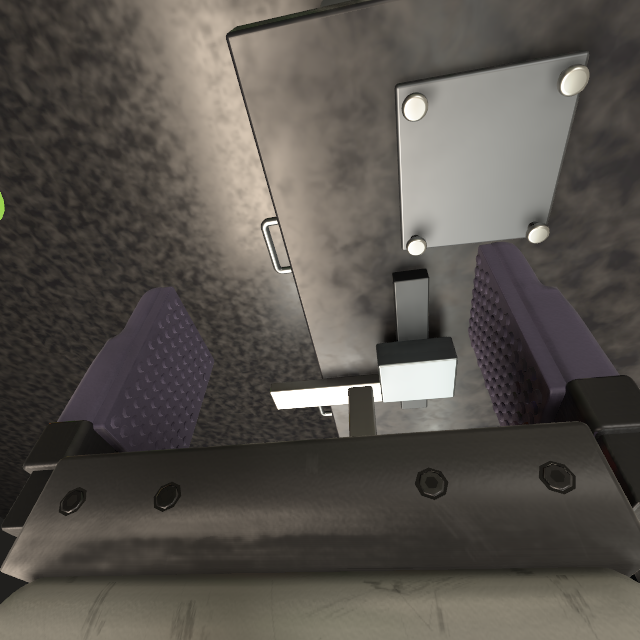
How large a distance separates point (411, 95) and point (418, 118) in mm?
22

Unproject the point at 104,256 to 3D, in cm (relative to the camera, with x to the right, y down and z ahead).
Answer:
(-95.5, -28.1, 171.4)

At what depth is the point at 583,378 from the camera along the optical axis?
7.3cm

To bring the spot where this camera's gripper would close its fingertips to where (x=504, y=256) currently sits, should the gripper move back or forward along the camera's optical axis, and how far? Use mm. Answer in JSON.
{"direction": "back", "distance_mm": 27}

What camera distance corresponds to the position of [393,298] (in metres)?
0.59

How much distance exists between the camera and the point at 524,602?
0.152ft

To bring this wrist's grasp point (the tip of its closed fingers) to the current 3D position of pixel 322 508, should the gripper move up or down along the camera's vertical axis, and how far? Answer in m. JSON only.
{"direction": "down", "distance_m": 0.032}

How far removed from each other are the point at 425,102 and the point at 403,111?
0.86 inches

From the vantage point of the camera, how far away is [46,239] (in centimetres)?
166.2

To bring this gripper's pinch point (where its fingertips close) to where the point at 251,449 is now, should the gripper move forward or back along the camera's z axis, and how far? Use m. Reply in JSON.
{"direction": "back", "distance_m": 0.063}

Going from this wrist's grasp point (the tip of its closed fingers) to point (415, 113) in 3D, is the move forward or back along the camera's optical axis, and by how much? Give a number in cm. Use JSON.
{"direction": "forward", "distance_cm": 25.5}

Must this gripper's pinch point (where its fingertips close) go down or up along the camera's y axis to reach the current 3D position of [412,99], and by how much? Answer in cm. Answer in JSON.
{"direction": "up", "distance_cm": 21.2}

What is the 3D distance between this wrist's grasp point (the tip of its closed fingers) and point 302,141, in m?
0.37

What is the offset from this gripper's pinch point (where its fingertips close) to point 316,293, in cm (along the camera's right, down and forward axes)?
(-0.8, -3.8, 46.3)

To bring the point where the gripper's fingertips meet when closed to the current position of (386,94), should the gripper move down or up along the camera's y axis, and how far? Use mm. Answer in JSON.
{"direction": "up", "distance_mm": 233}

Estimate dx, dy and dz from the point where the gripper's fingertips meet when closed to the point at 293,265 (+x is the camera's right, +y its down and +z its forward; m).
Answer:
(-0.041, -0.076, 0.429)

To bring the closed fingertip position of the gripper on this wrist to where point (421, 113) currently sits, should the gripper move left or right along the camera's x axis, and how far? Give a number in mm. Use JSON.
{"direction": "right", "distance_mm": 99}

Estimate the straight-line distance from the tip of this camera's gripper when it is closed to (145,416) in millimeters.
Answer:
63

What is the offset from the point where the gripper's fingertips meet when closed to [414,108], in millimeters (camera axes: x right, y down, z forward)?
(91, -206, 252)
